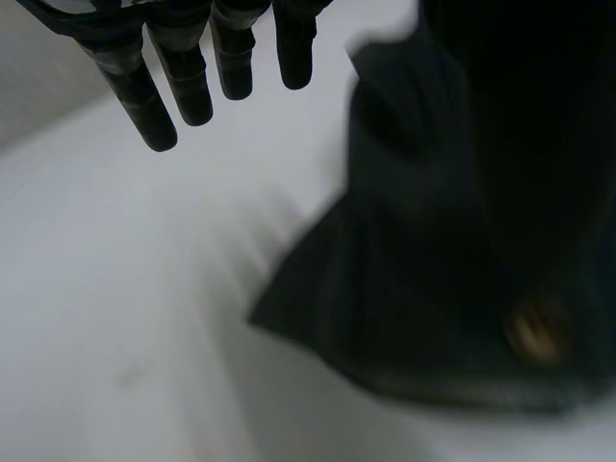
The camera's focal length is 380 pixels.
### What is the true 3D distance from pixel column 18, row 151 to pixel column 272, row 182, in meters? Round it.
0.52 meters

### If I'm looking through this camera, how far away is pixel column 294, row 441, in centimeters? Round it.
19 centimeters

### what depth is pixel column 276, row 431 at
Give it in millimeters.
190 millimeters

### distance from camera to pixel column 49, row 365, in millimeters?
262 millimeters

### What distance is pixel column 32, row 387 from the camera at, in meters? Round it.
0.25 meters

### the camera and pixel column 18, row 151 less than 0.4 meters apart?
no

